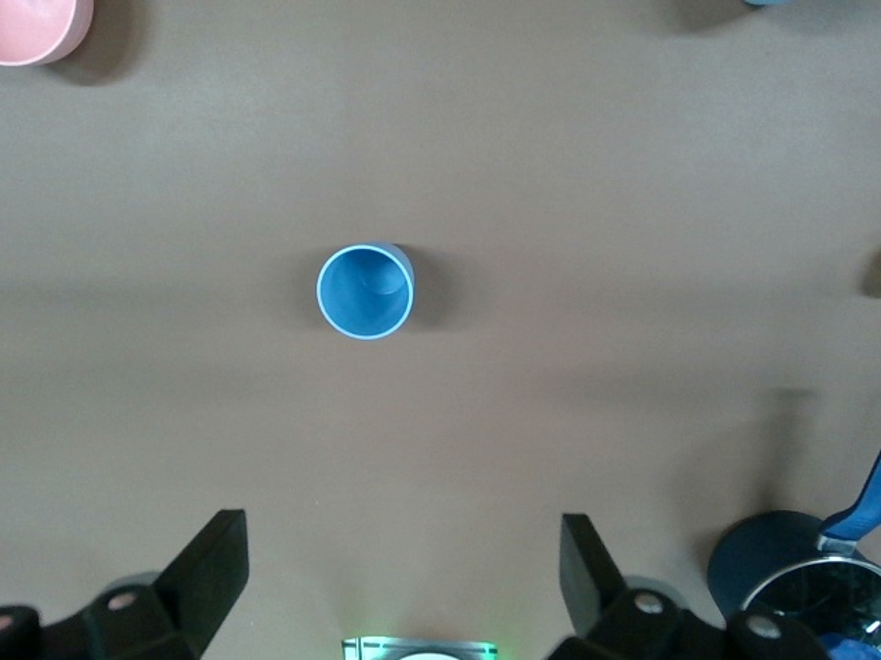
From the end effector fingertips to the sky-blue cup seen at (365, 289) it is 385mm.
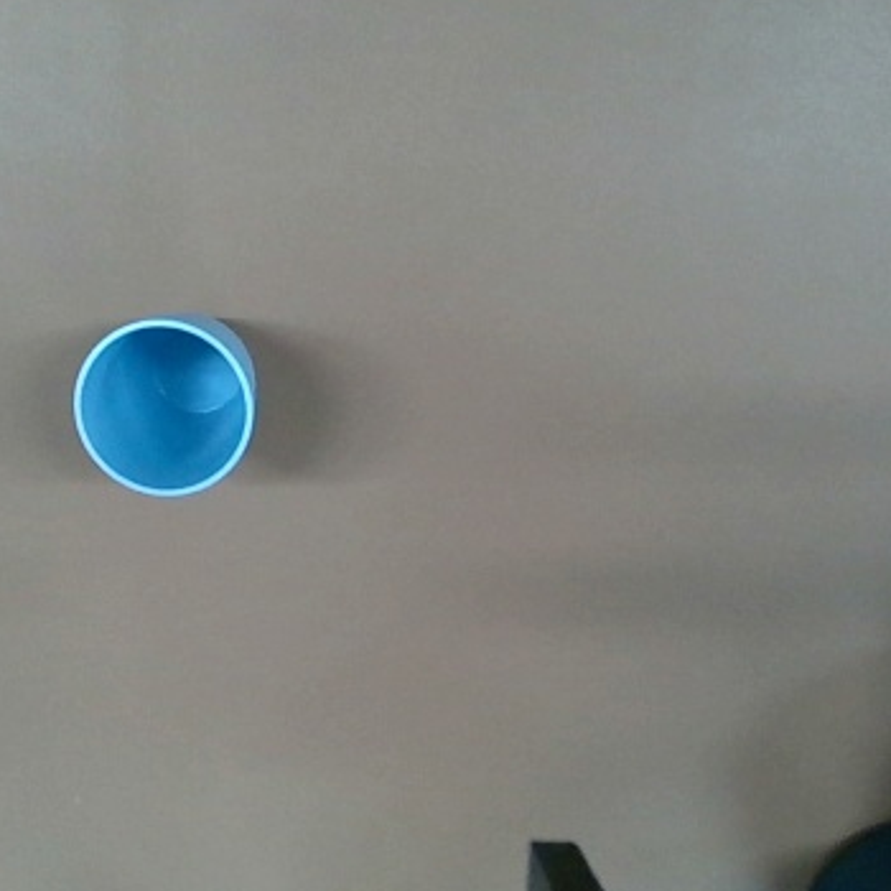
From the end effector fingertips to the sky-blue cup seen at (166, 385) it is 390mm.
